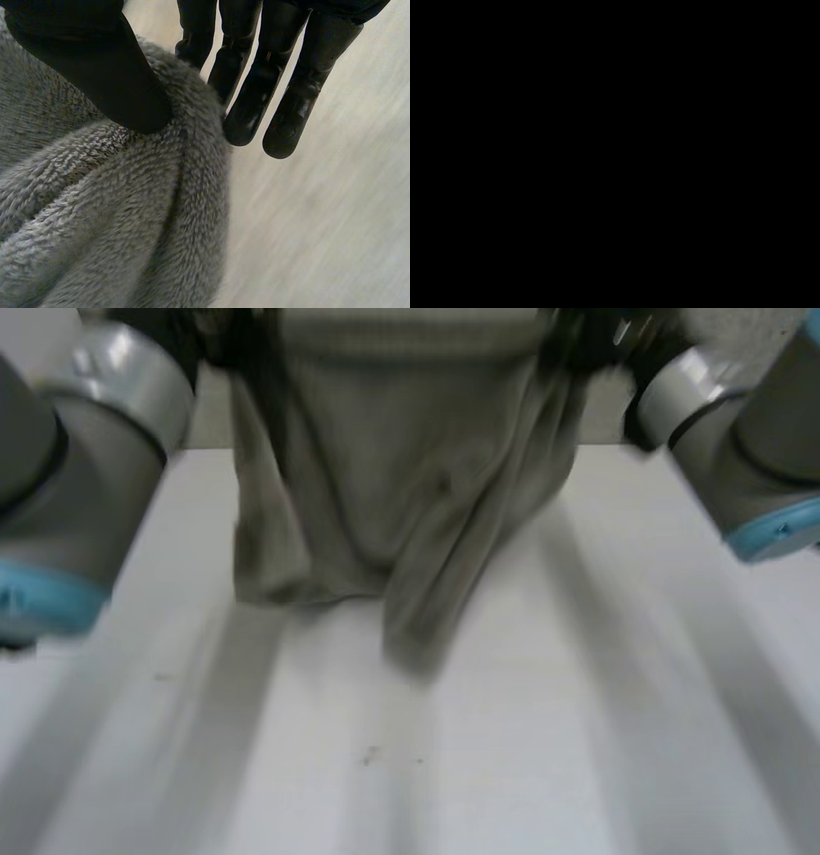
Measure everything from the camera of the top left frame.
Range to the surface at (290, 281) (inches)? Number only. 18.1
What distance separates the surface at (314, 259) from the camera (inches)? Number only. 17.9
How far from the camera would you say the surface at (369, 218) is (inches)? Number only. 17.2
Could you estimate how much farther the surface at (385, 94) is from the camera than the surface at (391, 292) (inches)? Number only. 2.9
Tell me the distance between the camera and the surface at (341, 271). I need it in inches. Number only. 17.1
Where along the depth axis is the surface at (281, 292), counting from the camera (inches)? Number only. 18.1
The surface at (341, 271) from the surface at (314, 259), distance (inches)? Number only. 1.8
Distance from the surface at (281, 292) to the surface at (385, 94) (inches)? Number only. 16.6
